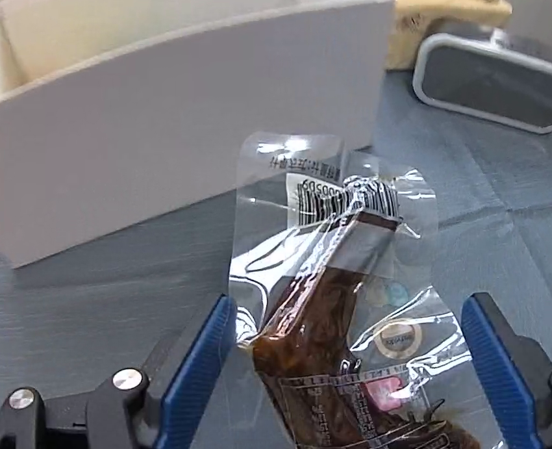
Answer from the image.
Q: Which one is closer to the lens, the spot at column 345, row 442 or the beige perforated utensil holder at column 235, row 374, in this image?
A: No beige perforated utensil holder in view, so I can't say.
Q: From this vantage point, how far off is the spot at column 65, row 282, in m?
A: ~0.236 metres
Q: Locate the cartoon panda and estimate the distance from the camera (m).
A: The camera can't see the cartoon panda from here.
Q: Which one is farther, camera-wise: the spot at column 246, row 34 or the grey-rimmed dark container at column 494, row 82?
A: the grey-rimmed dark container at column 494, row 82
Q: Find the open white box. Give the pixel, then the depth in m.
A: column 150, row 108, 0.196 metres
